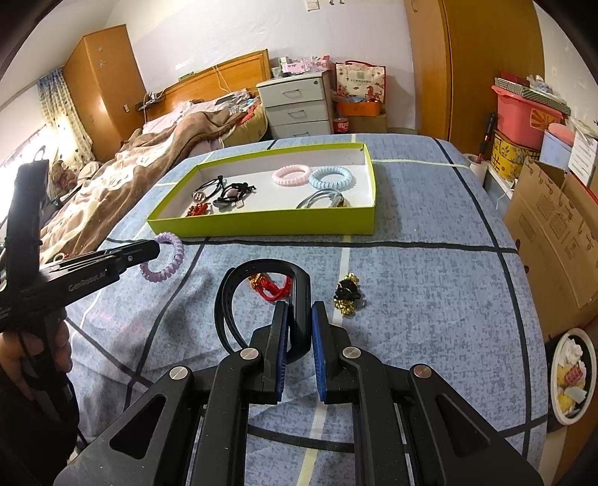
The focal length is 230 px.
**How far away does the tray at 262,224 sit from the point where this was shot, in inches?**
Somewhere near 8.6 inches.

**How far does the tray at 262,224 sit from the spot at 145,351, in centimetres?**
Close to 16.4 centimetres.

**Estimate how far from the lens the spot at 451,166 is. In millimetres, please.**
260 millimetres from the camera.

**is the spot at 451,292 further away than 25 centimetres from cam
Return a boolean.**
false

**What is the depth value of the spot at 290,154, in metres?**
Somewhere near 0.310 metres.

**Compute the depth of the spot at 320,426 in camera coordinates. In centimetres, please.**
It's about 10.7 centimetres away.

